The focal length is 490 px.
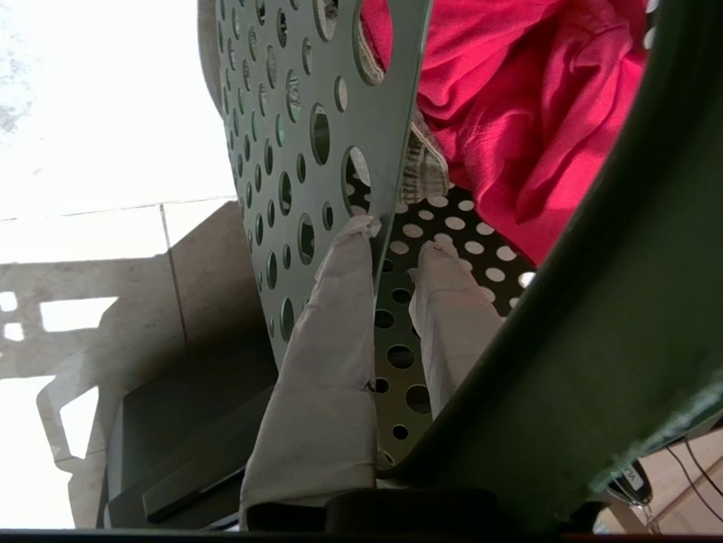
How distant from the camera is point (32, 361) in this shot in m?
0.507

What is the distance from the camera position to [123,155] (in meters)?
0.426

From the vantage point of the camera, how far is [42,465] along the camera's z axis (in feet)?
1.958

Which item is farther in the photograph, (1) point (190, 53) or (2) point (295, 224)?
(1) point (190, 53)

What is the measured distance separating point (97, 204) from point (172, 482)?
0.846 feet

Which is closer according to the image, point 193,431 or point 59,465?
point 193,431

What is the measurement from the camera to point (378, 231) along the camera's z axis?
133 mm

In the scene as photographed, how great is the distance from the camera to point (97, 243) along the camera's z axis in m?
0.458

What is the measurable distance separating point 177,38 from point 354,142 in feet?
1.092

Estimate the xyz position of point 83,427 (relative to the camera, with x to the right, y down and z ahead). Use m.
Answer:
(-0.343, 0.191, 0.585)

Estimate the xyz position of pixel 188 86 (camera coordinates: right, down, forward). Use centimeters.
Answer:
(-15.0, -16.0, 42.0)

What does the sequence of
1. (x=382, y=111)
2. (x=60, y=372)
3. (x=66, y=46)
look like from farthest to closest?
(x=60, y=372)
(x=66, y=46)
(x=382, y=111)

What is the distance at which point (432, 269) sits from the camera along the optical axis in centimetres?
12.2

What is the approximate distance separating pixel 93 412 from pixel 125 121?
36.3 cm

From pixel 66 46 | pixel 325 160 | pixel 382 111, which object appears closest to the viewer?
pixel 382 111

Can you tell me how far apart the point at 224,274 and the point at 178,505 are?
0.848ft

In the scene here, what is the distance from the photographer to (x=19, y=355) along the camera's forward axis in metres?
0.496

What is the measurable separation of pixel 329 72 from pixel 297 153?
4.4 cm

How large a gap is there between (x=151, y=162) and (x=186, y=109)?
5.7 cm

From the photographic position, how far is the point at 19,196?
1.355ft

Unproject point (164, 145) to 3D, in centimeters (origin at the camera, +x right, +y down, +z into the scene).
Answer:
(-17.7, -11.3, 43.4)

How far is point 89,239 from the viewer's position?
0.453 meters

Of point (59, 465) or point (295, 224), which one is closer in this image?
point (295, 224)
